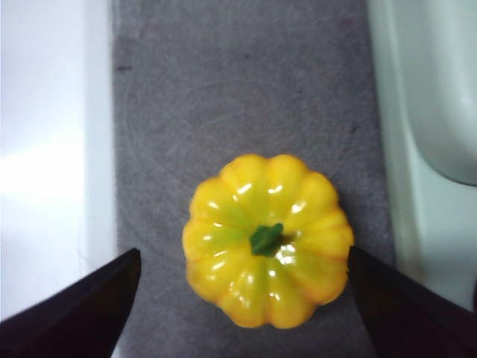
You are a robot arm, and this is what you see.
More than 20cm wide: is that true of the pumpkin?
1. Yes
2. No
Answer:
2.
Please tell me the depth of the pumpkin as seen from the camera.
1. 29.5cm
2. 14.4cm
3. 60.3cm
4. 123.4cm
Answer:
2.
